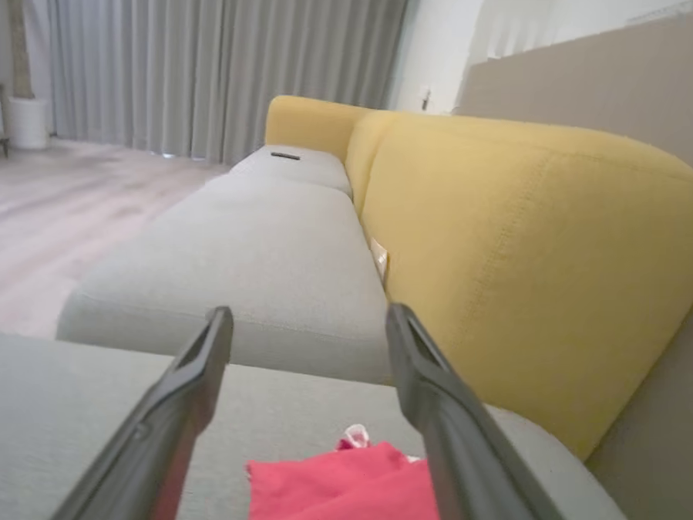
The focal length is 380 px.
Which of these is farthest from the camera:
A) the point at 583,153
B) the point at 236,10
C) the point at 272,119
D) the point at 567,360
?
the point at 236,10

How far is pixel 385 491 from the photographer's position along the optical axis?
8.24 inches

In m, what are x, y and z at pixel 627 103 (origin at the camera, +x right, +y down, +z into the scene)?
(0.504, -0.281, 0.745)

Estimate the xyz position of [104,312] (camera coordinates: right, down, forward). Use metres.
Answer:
(-0.368, 0.078, 0.536)

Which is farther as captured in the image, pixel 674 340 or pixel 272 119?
pixel 272 119

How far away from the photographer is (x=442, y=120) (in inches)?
39.55

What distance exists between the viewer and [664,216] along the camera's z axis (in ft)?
1.552

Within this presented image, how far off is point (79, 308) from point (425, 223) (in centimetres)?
59.7

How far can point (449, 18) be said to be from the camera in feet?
6.627

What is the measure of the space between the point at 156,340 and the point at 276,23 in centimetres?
348.2

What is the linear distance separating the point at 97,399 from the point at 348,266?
21.91 inches

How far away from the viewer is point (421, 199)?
2.550 ft

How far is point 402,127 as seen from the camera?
49.25 inches

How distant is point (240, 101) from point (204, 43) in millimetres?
542

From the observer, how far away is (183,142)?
3.548 m

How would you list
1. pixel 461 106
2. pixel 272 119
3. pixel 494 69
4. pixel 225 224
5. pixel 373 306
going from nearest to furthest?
pixel 373 306
pixel 225 224
pixel 494 69
pixel 461 106
pixel 272 119

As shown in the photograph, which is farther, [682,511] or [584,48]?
[584,48]

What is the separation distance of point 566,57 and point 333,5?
2.899 meters

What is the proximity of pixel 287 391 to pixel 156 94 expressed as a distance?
379.2 centimetres

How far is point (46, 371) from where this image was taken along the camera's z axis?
1.102 ft

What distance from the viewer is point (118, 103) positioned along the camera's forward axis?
3.381m

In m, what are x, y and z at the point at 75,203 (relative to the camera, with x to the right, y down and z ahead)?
(-1.418, -0.302, 1.856)

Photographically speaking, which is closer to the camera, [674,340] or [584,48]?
[674,340]
